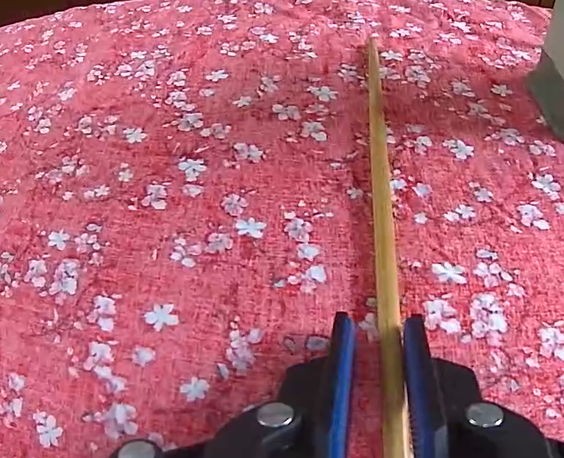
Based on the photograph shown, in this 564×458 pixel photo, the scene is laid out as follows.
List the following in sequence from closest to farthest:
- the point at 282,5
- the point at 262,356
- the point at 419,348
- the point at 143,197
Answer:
the point at 419,348 → the point at 262,356 → the point at 143,197 → the point at 282,5

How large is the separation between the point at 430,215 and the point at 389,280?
0.113ft

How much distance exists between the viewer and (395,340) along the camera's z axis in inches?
4.88

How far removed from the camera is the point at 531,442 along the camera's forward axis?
63mm

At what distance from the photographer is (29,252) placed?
0.533ft

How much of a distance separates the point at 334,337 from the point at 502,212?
8.7cm

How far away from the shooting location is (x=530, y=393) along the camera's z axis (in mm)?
111

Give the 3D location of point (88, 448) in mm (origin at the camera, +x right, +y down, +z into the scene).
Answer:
(-61, 64, 115)

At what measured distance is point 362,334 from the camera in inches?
5.13

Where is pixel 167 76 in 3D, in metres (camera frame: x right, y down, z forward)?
(-0.063, -0.079, 0.226)

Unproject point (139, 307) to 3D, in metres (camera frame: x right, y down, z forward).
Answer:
(-0.048, 0.026, 0.143)

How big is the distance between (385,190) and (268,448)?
0.361 ft

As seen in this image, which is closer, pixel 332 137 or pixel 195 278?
pixel 195 278

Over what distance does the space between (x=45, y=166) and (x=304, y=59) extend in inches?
5.54

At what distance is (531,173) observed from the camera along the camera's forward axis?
0.537ft

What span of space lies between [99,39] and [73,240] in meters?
0.17

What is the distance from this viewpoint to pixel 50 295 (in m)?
0.15

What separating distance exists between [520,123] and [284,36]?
13.8 cm

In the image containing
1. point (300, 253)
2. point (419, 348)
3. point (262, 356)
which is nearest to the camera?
point (419, 348)

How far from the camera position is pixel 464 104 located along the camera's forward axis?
0.633ft

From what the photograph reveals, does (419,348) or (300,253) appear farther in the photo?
(300,253)

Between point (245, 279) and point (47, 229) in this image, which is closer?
point (245, 279)

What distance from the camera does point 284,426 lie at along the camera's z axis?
3.05 inches
